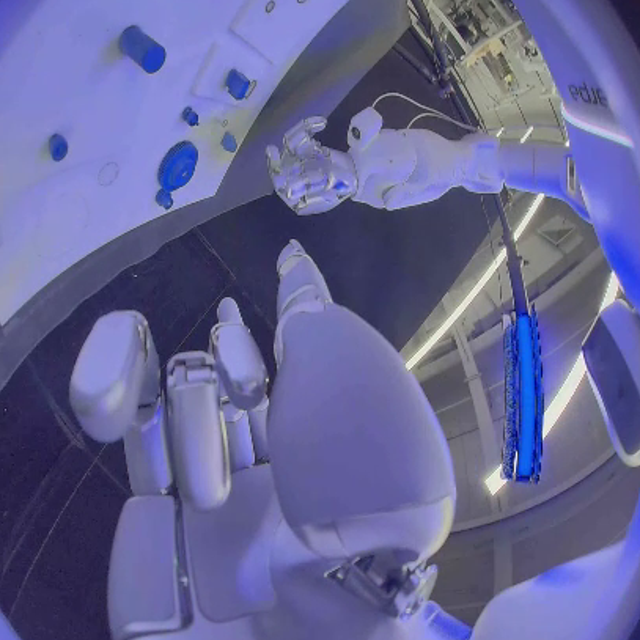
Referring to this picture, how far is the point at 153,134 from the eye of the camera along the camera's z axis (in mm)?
142

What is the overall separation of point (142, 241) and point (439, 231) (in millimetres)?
1356

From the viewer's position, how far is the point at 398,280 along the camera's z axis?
119.4 cm

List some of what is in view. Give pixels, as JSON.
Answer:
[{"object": "board", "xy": [47, 227]}]

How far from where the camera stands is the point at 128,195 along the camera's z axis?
16.3 cm

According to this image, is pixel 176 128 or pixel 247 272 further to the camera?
pixel 247 272

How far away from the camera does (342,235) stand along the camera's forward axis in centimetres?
106.3

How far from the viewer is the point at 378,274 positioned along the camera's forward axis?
3.818 feet

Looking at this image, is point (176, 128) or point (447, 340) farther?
point (447, 340)

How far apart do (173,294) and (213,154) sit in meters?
0.595

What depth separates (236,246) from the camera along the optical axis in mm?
974

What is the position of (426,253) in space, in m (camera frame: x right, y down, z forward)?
(0.633, -0.313, 1.164)

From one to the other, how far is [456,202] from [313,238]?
0.882m

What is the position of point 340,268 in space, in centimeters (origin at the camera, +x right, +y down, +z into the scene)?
(11.0, -22.0, 112.2)

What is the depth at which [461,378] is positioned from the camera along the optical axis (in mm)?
2509

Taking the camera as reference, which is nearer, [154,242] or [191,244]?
[154,242]

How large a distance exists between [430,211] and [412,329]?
57.9 cm

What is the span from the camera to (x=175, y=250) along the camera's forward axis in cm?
72.7
